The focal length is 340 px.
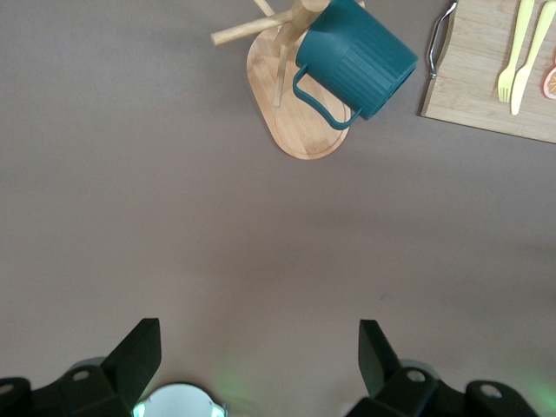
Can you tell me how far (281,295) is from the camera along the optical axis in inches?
26.13

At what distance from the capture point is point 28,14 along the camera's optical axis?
478 mm

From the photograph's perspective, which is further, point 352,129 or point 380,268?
point 380,268

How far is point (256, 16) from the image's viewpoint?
0.510 metres

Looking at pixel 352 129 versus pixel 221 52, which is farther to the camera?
pixel 352 129

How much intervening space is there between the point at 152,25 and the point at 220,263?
0.404 meters

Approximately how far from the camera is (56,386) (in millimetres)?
104

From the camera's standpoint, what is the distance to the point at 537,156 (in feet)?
2.073

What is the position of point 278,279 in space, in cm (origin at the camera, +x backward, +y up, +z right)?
(-65.2, -12.9, -0.5)

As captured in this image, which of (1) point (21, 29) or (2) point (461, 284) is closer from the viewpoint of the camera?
(1) point (21, 29)

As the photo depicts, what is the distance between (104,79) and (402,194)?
538 millimetres

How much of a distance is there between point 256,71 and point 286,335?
506 millimetres

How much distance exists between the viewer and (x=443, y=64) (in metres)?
0.546

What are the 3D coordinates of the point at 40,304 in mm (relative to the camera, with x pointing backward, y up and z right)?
(-615, -170, -443)

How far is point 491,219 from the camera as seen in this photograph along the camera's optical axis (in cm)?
66.3

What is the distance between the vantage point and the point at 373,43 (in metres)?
0.300

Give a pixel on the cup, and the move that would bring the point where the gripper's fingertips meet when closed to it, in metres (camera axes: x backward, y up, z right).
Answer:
[356,56], offset (-0.138, 0.203, 0.079)

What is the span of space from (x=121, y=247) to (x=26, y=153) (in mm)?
208
